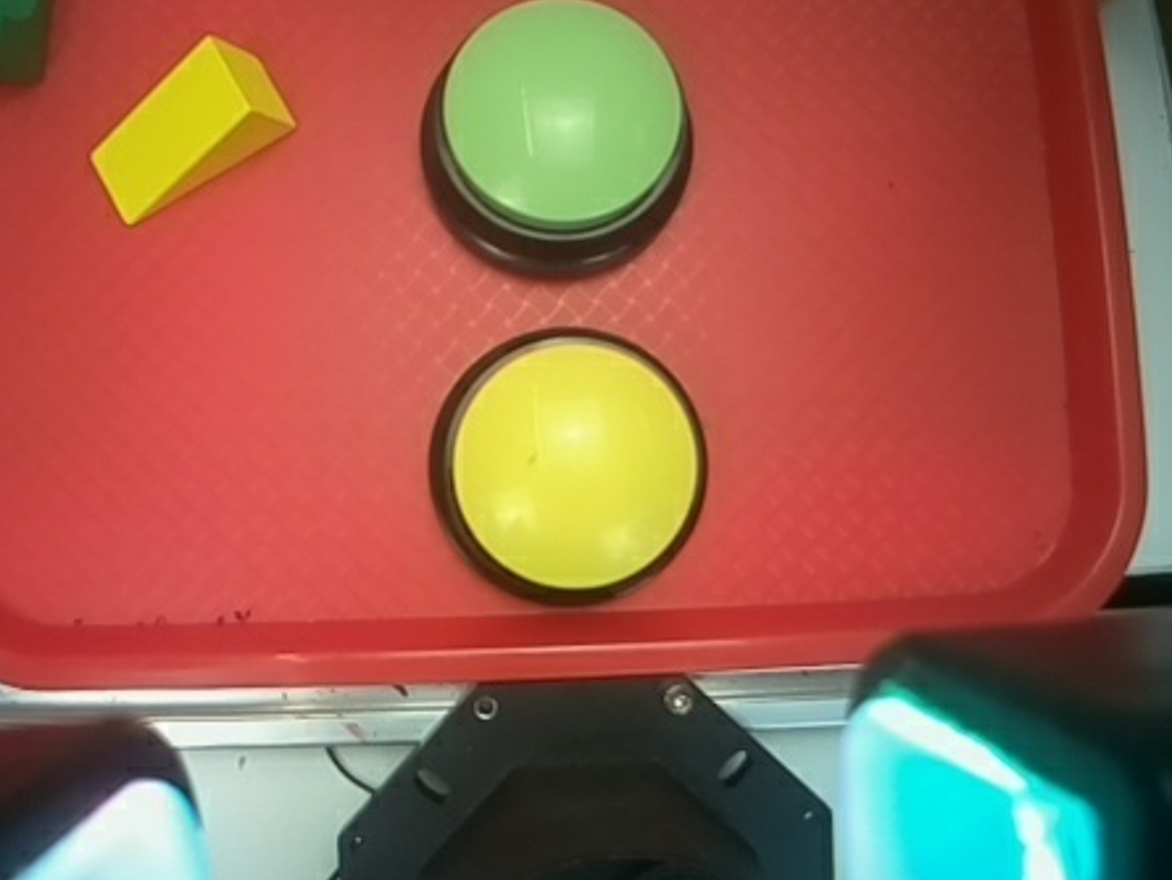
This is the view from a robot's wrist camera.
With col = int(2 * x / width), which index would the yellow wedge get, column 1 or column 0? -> column 0
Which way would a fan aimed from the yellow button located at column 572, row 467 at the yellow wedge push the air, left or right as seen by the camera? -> left
